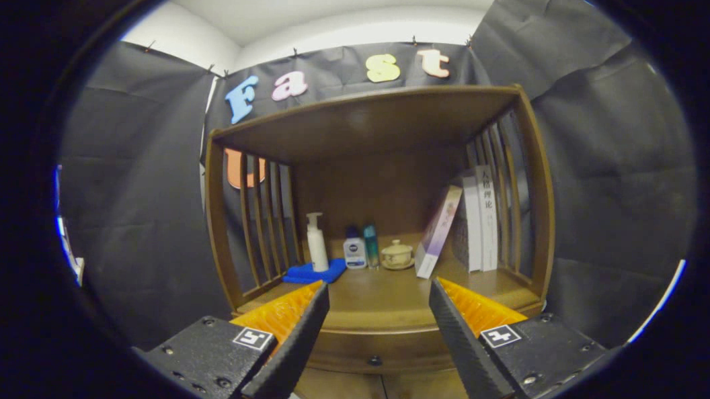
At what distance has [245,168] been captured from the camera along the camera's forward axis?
0.45 metres

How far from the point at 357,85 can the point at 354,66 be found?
186 mm

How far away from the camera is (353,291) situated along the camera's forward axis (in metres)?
0.43

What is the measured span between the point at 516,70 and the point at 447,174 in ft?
2.69

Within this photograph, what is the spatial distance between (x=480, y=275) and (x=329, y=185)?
0.49 m

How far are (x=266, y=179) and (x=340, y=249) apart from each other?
1.029 ft

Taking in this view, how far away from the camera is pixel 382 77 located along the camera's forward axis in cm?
100.3

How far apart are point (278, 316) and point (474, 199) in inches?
16.62

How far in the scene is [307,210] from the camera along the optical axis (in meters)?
0.66

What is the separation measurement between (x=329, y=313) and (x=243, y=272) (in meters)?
0.91

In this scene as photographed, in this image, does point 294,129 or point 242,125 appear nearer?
point 242,125

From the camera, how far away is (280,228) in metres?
0.57

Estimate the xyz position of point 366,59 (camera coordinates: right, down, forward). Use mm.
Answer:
(40, -954, 1025)

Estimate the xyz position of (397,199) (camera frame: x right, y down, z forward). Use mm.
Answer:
(119, -1, 601)

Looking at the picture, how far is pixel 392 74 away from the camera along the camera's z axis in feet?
3.27

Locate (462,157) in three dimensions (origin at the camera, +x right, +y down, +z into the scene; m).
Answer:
(0.306, -0.139, 0.558)

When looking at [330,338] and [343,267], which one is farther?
[343,267]

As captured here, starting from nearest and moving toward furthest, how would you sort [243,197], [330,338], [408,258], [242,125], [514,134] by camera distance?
[330,338] < [242,125] < [243,197] < [408,258] < [514,134]

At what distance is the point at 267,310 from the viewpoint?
98 millimetres

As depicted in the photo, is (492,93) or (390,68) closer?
(492,93)

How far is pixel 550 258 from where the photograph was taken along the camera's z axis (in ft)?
0.67

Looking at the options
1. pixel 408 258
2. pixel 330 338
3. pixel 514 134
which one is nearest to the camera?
pixel 330 338

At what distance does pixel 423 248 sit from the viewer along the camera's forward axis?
48.2cm
